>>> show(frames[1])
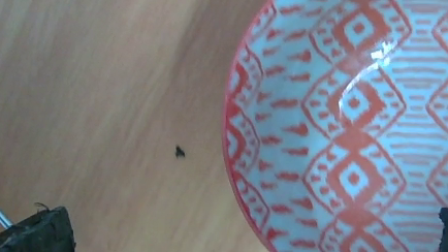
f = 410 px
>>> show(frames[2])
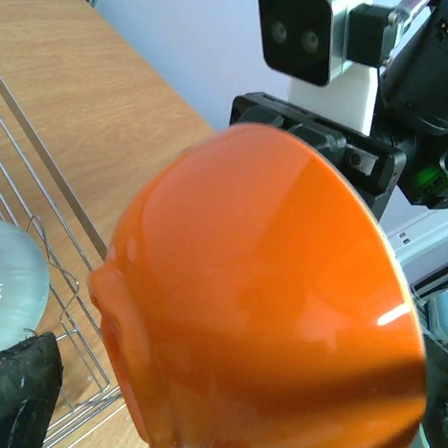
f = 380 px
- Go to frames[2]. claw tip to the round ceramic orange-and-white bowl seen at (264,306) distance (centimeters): 2.5
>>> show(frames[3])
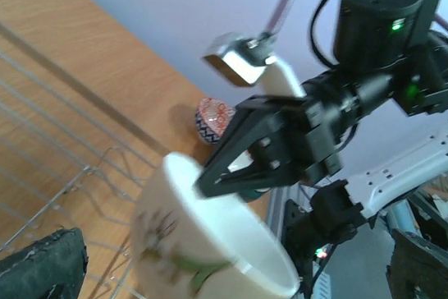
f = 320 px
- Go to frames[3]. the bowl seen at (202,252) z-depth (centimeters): 15.6
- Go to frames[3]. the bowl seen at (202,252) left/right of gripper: left
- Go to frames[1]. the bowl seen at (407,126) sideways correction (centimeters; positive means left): -6.2
